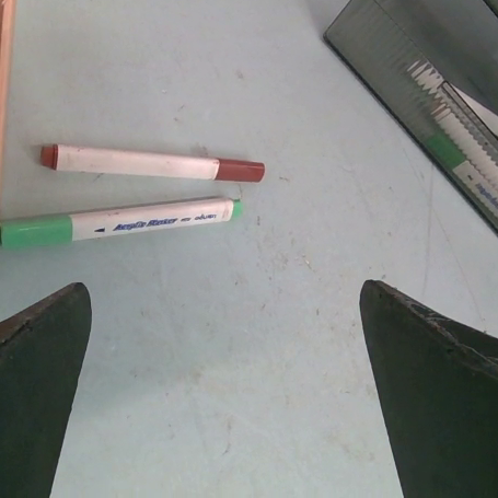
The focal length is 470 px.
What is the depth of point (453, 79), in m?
0.415
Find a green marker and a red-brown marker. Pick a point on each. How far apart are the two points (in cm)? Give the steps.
Green marker: pixel (116, 222), depth ≈ 22.7 cm
Red-brown marker: pixel (150, 162), depth ≈ 24.7 cm
Gap across the image ≈ 3.5 cm
Depth gap = 24.7 − 22.7 = 2.0 cm
Straight-line distance = √(gap across the image² + depth gap²) = √(3.5² + 2.0²) = 4.0 cm
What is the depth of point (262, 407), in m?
0.236
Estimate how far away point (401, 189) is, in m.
0.339
